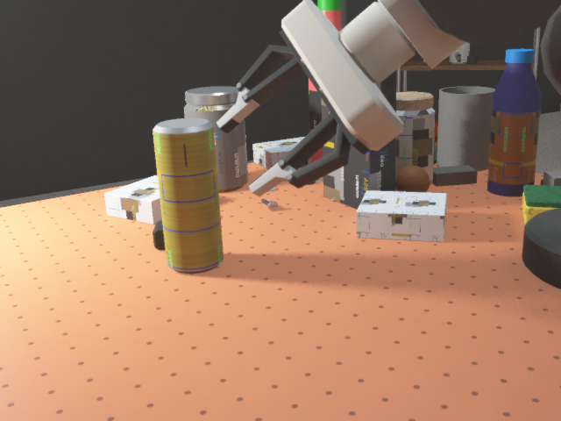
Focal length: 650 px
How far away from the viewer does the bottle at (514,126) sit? 29.1 inches or so.
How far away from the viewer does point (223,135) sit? 31.7 inches or so.
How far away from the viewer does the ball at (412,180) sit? 29.6 inches or so.
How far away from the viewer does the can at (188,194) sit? 22.3 inches or so.
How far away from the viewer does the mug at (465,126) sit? 33.7 inches or so.
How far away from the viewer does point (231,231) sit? 27.3 inches or so.
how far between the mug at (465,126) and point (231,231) I get 14.2 inches.
